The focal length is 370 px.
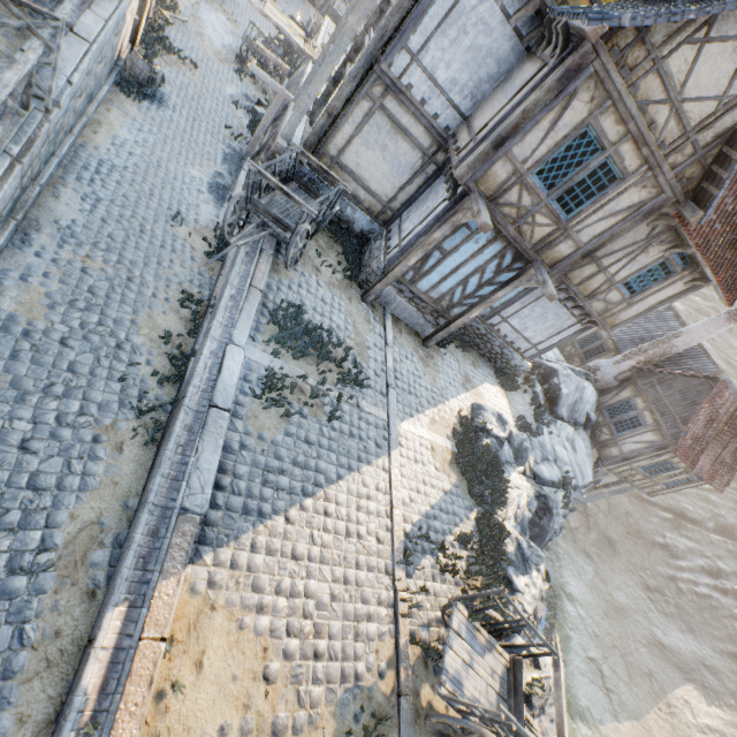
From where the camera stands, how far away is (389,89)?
8969 millimetres

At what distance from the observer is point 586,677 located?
24453 mm

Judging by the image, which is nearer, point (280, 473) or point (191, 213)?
point (280, 473)

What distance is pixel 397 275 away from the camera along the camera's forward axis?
1003 centimetres

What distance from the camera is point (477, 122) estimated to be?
28.7ft

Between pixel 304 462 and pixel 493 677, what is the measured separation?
16.0ft

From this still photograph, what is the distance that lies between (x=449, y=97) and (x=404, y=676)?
12.2 m

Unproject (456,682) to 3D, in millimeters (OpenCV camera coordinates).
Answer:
(1346, 4793, 5629)

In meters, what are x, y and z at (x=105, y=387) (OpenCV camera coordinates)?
(-4.43, 0.32, 6.20)

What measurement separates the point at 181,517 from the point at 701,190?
11.9 meters

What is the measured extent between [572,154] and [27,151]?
402 inches

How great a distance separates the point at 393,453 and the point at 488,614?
345 cm

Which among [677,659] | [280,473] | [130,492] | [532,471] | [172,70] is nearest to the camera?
[130,492]

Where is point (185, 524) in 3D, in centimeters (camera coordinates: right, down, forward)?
(-242, 207, 488)

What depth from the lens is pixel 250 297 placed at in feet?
25.1

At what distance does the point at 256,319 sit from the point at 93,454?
143 inches

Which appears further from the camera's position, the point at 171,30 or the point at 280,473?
the point at 171,30

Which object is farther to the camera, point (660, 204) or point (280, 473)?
point (660, 204)

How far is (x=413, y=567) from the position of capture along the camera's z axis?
7316mm

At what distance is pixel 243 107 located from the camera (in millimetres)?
18391

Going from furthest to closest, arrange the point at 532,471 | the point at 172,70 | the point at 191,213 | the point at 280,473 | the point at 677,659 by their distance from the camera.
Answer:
the point at 677,659, the point at 172,70, the point at 532,471, the point at 191,213, the point at 280,473

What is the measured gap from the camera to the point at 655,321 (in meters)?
21.1

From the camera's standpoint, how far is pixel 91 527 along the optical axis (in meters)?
4.91
